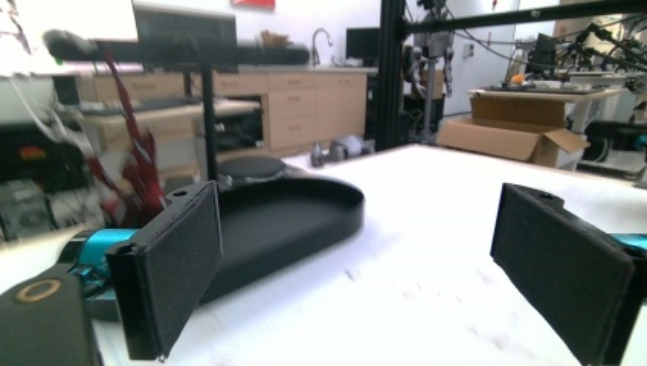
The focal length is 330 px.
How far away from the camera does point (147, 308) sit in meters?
0.06

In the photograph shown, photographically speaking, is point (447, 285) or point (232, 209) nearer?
point (447, 285)

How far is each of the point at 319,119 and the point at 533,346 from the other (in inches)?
143.40

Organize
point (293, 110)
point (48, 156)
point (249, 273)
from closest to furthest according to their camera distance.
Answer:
point (249, 273), point (48, 156), point (293, 110)

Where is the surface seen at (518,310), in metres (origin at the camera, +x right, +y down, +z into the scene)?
(0.145, 0.095, 0.246)

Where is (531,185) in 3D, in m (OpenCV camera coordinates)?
(0.340, 0.003, 0.538)

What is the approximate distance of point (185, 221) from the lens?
3.09 inches

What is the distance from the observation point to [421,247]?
337mm

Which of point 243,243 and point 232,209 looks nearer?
point 243,243

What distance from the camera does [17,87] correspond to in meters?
2.35

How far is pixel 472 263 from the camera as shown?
1.011ft

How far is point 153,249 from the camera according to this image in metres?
0.07

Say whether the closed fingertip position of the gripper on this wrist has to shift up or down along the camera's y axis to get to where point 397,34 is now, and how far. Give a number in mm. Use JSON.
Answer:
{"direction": "up", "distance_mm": 704}

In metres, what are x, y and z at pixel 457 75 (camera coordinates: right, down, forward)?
(2.134, -1.727, 5.283)

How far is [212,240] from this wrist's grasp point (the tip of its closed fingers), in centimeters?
4.6

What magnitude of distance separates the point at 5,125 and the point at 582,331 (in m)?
2.98

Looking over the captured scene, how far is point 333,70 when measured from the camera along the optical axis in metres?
3.76

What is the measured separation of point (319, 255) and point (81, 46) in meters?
0.26

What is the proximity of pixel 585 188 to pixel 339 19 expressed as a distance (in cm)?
420.5

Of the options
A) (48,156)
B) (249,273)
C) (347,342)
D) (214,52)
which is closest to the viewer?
(347,342)

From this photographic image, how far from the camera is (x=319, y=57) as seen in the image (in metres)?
4.12

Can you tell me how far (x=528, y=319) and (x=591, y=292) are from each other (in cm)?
21.2

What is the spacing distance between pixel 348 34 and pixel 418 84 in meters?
1.24

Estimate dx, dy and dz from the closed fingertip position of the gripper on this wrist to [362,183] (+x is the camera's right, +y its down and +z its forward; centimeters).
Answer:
(5.3, -0.7, 42.3)

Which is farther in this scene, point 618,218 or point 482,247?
point 618,218

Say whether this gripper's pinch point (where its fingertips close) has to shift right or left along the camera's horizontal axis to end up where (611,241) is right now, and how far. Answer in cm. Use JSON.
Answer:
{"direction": "right", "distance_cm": 4.5}

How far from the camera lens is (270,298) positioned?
10.16 inches
